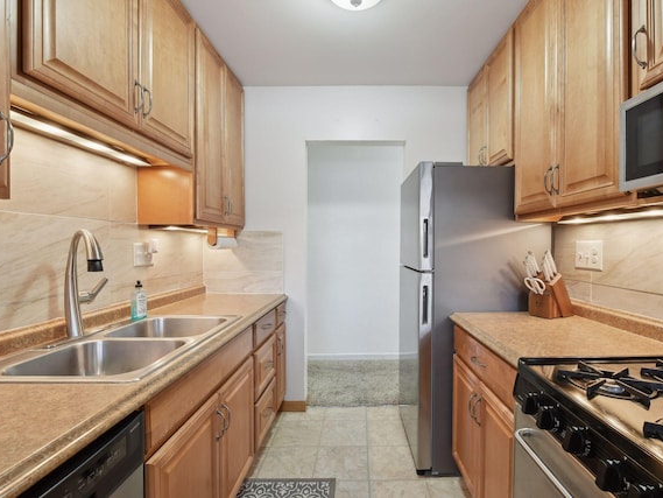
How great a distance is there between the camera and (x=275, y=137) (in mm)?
2712

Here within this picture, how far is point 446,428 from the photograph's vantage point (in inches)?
74.4

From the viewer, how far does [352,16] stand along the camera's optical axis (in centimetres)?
186

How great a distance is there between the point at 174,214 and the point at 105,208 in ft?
1.00

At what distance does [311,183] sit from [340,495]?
108 inches

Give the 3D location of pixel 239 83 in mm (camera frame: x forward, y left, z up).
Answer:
(2620, 647, 1167)

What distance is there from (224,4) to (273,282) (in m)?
1.69

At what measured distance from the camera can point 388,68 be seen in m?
2.38

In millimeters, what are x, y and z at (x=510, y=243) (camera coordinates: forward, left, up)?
(1877, -922, 30)

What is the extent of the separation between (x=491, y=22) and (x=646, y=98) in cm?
120

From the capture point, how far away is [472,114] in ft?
8.30

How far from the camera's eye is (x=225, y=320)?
5.73 ft

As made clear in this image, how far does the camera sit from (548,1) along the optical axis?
155 centimetres

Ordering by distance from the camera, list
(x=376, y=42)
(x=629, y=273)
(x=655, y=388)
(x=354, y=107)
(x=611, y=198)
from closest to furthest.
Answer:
(x=655, y=388) → (x=611, y=198) → (x=629, y=273) → (x=376, y=42) → (x=354, y=107)

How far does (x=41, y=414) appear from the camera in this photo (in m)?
0.75

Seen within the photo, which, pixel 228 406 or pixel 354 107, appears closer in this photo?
pixel 228 406

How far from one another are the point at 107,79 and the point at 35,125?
26 centimetres

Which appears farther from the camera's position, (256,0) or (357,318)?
(357,318)

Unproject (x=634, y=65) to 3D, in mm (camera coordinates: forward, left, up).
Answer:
(1106, -923, 557)

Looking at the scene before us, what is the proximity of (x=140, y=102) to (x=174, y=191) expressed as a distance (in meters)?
0.56

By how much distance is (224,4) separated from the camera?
1.79m

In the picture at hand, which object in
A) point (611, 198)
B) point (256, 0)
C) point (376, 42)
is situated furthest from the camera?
point (376, 42)

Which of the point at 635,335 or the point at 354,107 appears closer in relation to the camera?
the point at 635,335
